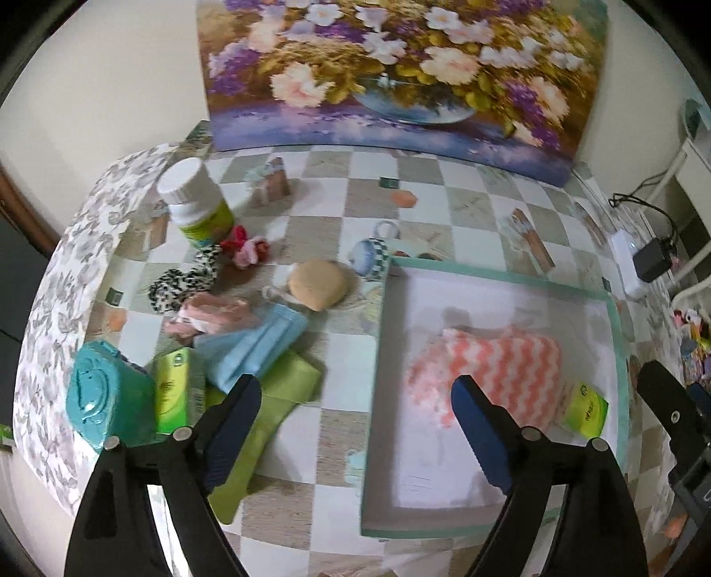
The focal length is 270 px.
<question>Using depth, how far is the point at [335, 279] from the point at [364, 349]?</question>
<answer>6.6 cm</answer>
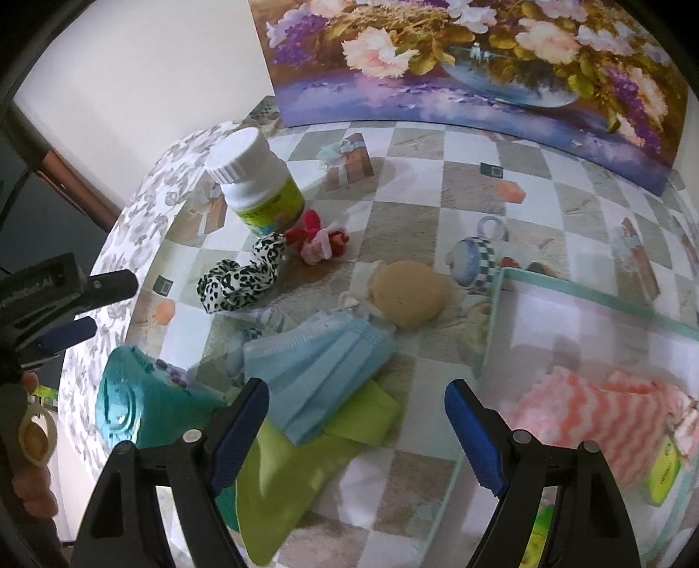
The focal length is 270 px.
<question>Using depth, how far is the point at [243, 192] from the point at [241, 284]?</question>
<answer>6.9 cm</answer>
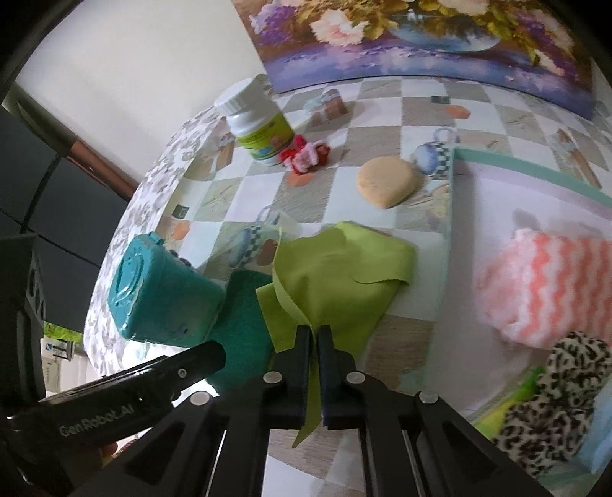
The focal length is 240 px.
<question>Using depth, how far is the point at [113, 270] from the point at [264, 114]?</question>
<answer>43.4 cm</answer>
